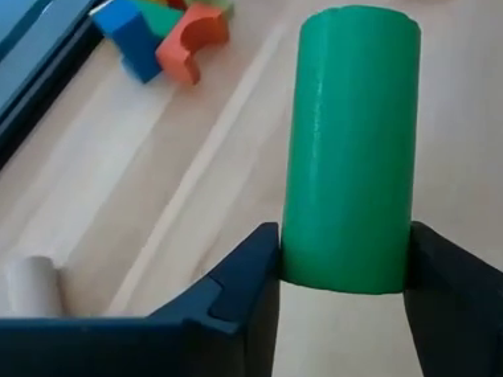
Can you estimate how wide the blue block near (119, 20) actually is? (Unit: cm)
2.7cm
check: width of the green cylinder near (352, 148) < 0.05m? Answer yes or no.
yes
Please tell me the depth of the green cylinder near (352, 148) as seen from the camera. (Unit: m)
0.091m
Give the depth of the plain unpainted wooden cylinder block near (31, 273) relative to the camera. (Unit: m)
0.279m
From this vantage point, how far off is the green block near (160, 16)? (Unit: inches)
14.0in
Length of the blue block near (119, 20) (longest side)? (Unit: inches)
2.5in
